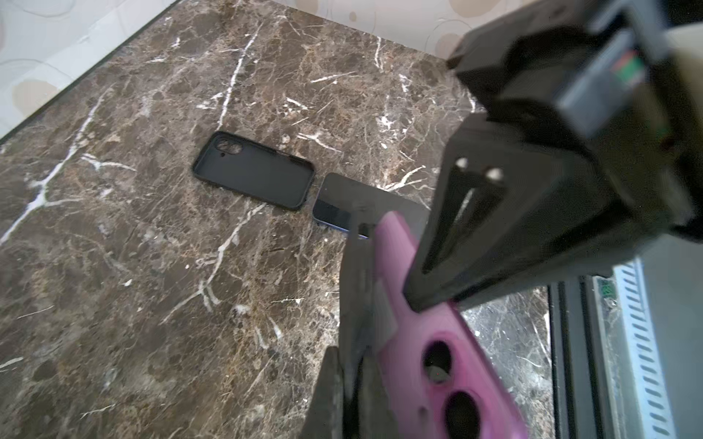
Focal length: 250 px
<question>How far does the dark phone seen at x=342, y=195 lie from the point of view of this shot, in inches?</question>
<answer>It's about 13 inches away.</answer>
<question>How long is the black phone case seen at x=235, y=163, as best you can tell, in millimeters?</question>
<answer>Around 154 millimeters long.</answer>
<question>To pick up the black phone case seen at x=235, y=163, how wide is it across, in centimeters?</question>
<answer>I'd say 7 centimeters.</answer>
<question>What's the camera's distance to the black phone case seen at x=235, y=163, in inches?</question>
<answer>That's 13 inches.</answer>
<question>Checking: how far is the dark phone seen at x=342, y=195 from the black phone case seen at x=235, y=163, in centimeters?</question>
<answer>It's about 15 centimeters.</answer>
